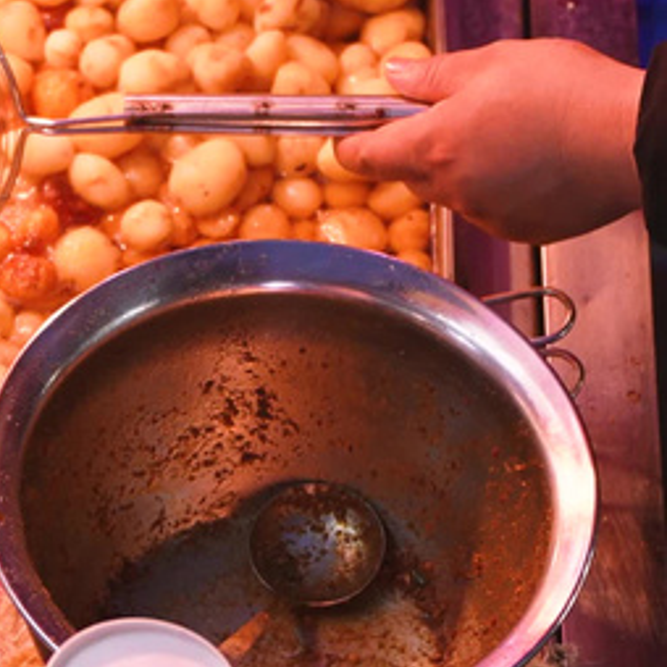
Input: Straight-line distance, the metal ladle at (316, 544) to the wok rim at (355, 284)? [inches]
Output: 4.8 in
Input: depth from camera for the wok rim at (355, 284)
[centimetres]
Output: 112.2 cm
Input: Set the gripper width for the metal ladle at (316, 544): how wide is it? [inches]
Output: 2.5 in
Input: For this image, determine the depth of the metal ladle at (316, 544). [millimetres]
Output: 1142 mm
